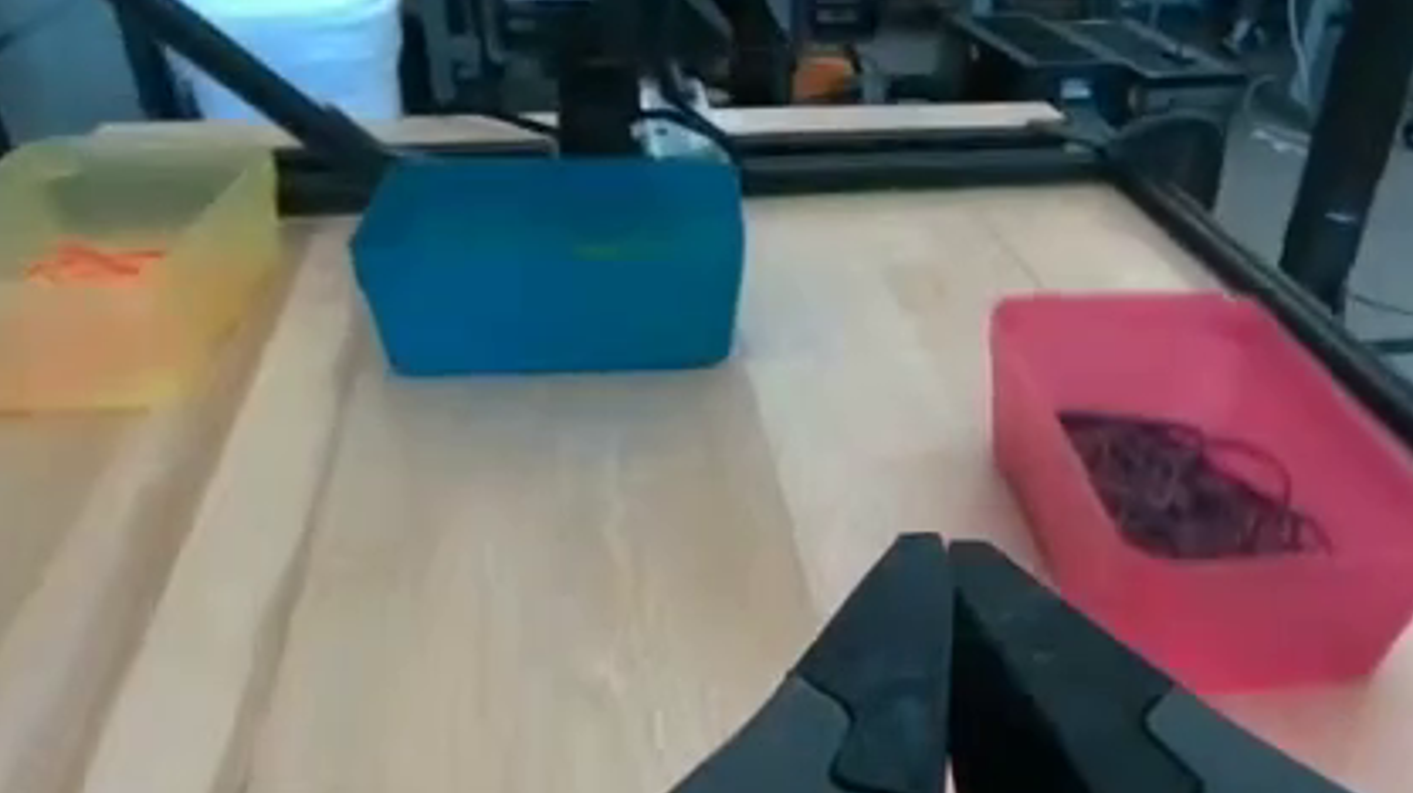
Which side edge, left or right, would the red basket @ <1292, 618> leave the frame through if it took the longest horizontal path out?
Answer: left
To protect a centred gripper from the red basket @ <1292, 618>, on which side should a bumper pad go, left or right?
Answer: right
